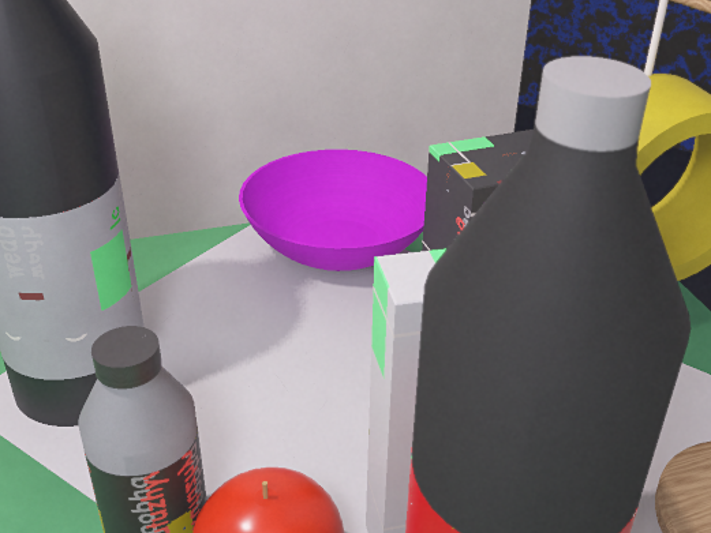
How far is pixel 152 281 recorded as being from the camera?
26.87 inches

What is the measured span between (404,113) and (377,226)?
0.712 feet

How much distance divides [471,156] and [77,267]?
24.3 cm

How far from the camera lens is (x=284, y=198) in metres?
0.750

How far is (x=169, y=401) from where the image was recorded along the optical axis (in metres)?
0.408

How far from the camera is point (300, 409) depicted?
564 mm

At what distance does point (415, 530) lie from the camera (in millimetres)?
324

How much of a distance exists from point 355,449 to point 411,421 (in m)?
0.150

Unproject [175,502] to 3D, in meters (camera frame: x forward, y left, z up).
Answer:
(0.428, 0.090, -0.118)

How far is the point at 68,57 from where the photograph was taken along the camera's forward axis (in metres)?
0.435

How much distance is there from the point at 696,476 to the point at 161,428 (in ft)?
1.036

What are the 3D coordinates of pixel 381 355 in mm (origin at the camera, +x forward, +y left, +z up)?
(390, -12, -41)

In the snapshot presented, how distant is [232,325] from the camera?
637mm

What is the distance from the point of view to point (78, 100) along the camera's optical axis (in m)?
0.447

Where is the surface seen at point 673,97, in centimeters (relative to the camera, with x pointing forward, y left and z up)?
(39.4, -15.1, 8.1)

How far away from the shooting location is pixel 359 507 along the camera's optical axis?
19.56 inches
